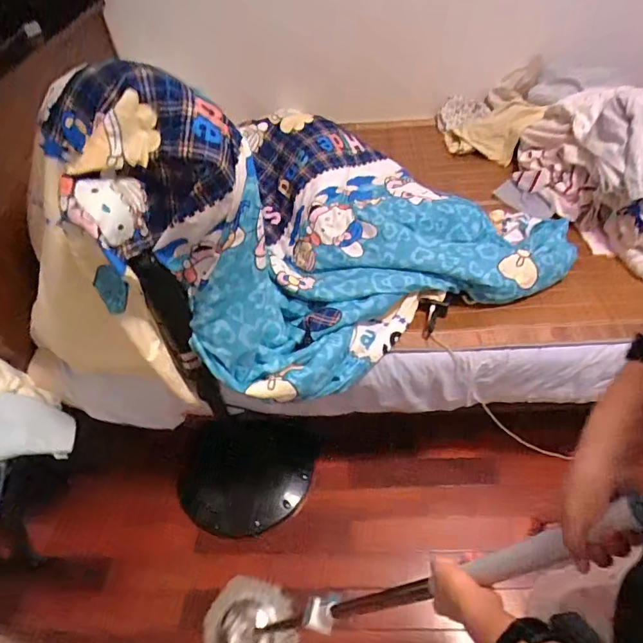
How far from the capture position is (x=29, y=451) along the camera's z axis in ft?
3.707

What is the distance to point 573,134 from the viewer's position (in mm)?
1521

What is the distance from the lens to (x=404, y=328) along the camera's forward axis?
113.7cm

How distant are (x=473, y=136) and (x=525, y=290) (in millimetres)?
933

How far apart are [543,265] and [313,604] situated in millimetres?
965

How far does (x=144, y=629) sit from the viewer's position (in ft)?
4.496

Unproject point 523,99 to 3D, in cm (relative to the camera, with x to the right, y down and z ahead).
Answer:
(87.7, -96.7, 197.7)

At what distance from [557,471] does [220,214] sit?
1257 millimetres

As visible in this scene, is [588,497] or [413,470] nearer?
[588,497]

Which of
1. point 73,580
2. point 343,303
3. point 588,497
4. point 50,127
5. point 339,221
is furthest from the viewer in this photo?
point 73,580

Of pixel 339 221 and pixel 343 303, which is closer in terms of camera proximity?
pixel 343 303

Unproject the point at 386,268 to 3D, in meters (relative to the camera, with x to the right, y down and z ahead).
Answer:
(0.166, -0.135, 1.159)

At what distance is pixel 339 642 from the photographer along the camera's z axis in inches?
46.23

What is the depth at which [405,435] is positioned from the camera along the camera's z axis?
1.621m

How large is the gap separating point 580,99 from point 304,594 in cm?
187.1

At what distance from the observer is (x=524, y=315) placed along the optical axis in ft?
3.974

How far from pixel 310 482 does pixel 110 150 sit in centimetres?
112.4

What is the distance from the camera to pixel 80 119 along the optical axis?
32.75 inches

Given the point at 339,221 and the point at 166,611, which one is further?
the point at 166,611

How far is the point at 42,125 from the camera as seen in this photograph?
887mm

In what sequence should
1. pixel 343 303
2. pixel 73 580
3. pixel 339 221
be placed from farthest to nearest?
pixel 73 580
pixel 339 221
pixel 343 303

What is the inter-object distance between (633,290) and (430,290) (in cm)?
56.4

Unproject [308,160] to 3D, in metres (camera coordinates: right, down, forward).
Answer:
(-0.037, -0.469, 1.323)
